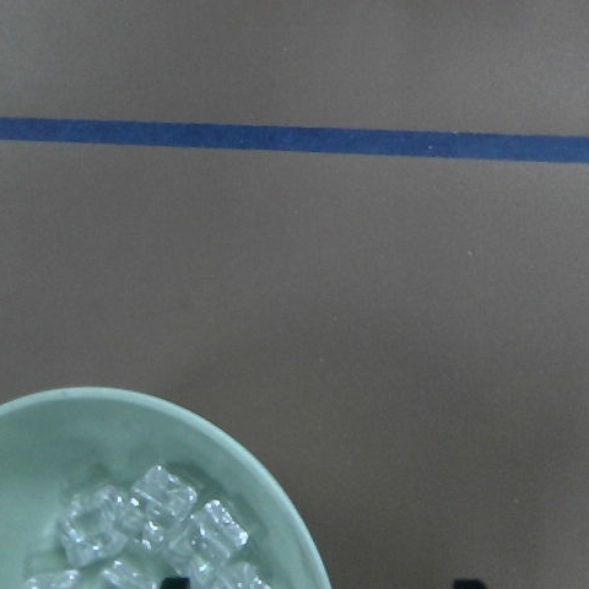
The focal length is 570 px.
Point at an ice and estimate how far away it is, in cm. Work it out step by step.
Location: (90, 536)
Edges: (83, 496), (104, 559)
Size in pixels = √((104 - 83)² + (559 - 496)²) = 66 px
Actual size ≈ 2.2 cm
Depth = focal length · actual size / size in pixels = 570 · 2.2 / 66 = 19.0 cm
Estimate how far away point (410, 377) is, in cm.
19.5
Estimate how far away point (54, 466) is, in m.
0.186
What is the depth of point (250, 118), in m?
0.219
